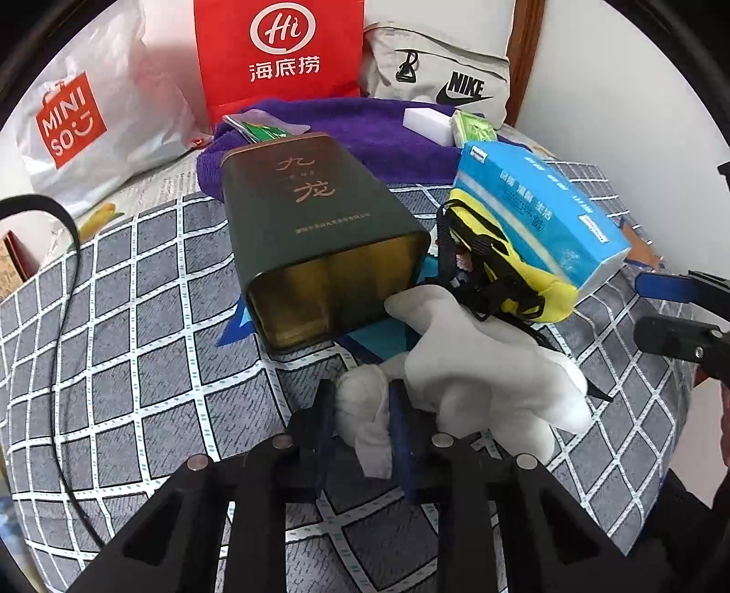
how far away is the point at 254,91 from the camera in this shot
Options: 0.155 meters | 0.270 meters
0.270 meters
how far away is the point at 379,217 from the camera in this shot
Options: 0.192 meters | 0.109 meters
0.109 meters
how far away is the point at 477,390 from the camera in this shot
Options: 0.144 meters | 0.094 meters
0.094 meters
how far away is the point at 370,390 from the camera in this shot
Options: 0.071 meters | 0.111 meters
0.111 meters
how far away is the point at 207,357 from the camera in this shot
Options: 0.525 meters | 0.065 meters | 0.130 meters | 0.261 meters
0.130 meters
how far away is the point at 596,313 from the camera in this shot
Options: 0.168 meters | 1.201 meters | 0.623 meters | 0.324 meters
0.168 meters
